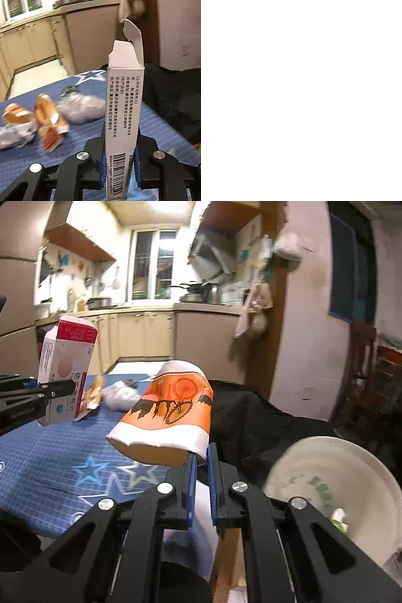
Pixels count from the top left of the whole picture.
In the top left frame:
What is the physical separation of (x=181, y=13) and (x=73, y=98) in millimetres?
1120

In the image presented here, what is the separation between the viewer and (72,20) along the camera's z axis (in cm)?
96.4

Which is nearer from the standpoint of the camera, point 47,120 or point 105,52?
point 47,120

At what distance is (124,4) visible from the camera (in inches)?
34.73

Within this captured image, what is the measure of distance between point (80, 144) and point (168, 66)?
42.24 inches

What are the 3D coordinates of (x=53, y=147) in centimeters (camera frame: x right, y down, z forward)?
(-9.9, 9.7, 30.1)

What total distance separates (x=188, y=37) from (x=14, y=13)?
2.850 metres

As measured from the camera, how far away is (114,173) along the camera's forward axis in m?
0.090

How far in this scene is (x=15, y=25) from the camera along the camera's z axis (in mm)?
1971

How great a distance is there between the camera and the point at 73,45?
106.5 centimetres

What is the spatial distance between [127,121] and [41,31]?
2555mm

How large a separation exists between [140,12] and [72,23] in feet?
1.539

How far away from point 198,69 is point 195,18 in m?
0.466

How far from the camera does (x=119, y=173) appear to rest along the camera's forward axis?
0.297 ft

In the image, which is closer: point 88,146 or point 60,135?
point 88,146

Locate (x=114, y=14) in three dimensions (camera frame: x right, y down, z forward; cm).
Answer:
(9.2, -64.7, 103.7)

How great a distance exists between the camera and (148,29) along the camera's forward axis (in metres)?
0.975

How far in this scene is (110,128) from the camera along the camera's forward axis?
0.078m

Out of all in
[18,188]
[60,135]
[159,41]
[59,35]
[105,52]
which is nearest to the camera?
[18,188]

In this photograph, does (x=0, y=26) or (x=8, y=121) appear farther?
(x=0, y=26)

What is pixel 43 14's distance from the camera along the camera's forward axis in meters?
2.126

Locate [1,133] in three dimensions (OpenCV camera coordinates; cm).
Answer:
(-24.7, 8.6, 32.1)

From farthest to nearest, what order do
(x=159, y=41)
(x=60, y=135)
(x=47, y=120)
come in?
(x=159, y=41) > (x=47, y=120) > (x=60, y=135)
